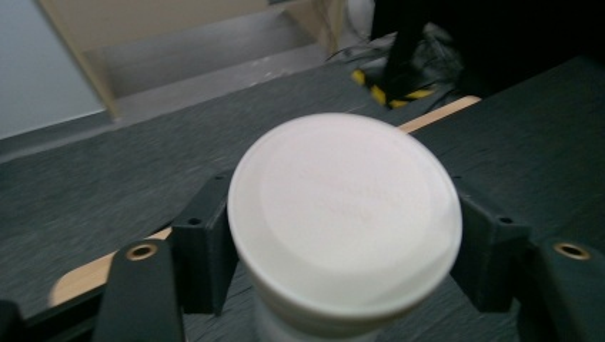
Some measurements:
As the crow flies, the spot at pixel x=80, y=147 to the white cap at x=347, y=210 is 1.64 m.
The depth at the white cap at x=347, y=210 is 0.08 m.
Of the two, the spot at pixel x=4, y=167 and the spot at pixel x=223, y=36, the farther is the spot at pixel x=223, y=36.
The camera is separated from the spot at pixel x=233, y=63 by 1.89 m.
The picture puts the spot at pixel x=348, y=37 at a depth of 1.97 m.
